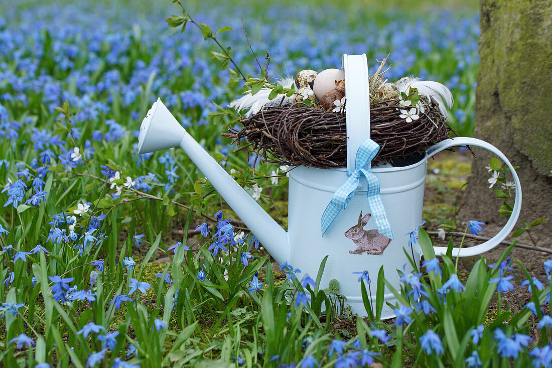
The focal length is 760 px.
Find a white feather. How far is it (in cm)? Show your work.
Location: (262, 99)
Opposite edges: (230, 106), (291, 87)
Size in the image = sqrt((291 - 230)^2 + (106 - 87)^2) = 64 px
Physical size: about 8.3 cm
Distance = focal length * physical size / size in the image = 760 * 8.3 / 64 = 98.6 cm
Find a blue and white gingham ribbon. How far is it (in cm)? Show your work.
Location: (352, 187)
Opposite edges: (323, 235), (371, 139)
Size in the image = sqrt((371 - 323)^2 + (235 - 139)^2) = 107 px
Physical size: about 12.5 cm
Distance = focal length * physical size / size in the image = 760 * 12.5 / 107 = 88.8 cm
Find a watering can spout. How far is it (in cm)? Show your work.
Location: (215, 173)
Opposite edges: (147, 114), (288, 251)
Size in the image = sqrt((288 - 147)^2 + (251 - 114)^2) = 197 px
Physical size: about 25.3 cm
Distance = focal length * physical size / size in the image = 760 * 25.3 / 197 = 97.6 cm
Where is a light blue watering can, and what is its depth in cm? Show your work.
Location: (320, 190)
Opposite edges: (138, 148), (500, 242)
Size in the image = sqrt((500 - 138)^2 + (242 - 148)^2) = 374 px
Physical size: about 46.3 cm
Distance = focal length * physical size / size in the image = 760 * 46.3 / 374 = 94.1 cm
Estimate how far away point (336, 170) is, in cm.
90.8
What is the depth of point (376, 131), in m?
0.891
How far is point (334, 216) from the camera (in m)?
0.903
